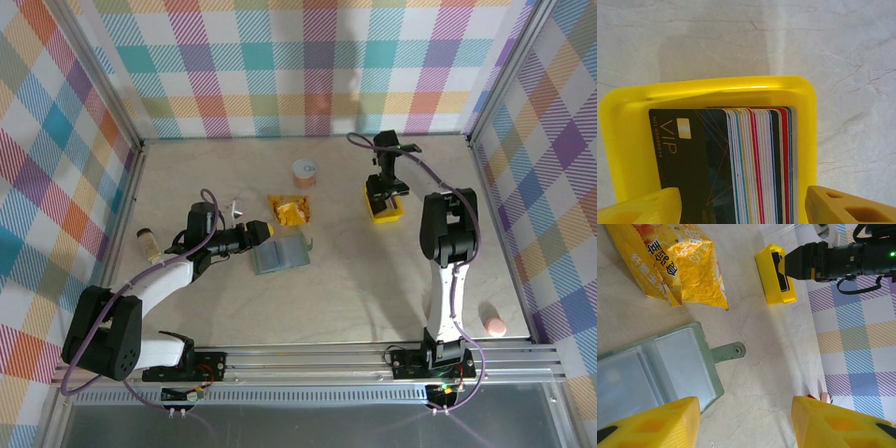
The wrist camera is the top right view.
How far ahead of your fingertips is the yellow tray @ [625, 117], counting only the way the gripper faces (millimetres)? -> ~38 millimetres
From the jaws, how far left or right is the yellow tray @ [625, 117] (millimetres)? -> 69 millimetres to the left
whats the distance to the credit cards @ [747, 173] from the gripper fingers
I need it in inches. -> ~0.5 inches
